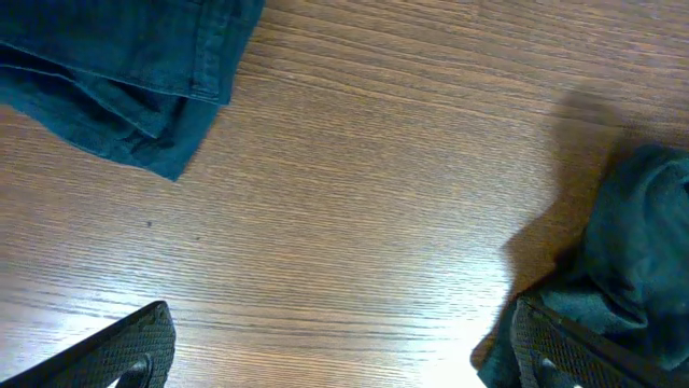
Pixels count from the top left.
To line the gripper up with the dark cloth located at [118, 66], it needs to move ten centimetres to the left.
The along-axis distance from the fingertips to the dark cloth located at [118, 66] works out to ten centimetres.
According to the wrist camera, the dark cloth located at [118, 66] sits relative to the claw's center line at six centimetres up.
